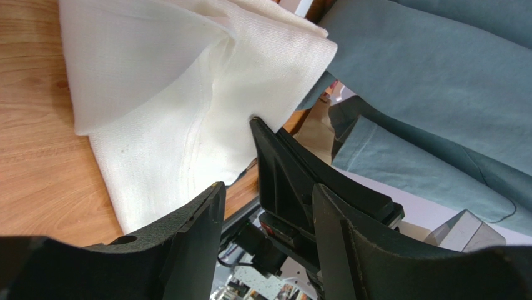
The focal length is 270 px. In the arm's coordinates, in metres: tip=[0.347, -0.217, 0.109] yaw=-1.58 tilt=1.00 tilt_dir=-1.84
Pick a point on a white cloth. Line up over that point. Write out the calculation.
White cloth: pixel (185, 65)
Spot straight below the gripper: (152, 110)
Offset right in the image ~ 0.023 m
Offset up in the image ~ 0.029 m
Image right, in the arm's axes = (cos(yaw), sin(yaw)) = (cos(-1.58), sin(-1.58)) = (-0.009, -1.000)
Image up, in the arm's axes = (-sin(yaw), cos(yaw)) = (1.000, -0.009)
Move = offset right * image right + offset up * image up = 0.023 * (-0.009, -1.000) + 0.029 * (1.000, -0.009) = (0.029, -0.023) m
Goal = tip + move = (0.347, -0.217) + (0.029, -0.023) = (0.376, -0.240) m
Distance to move = sqrt(0.029**2 + (-0.023)**2) = 0.037 m
Lined up to begin with (within 0.02 m)? 0.037 >= 0.02, so no
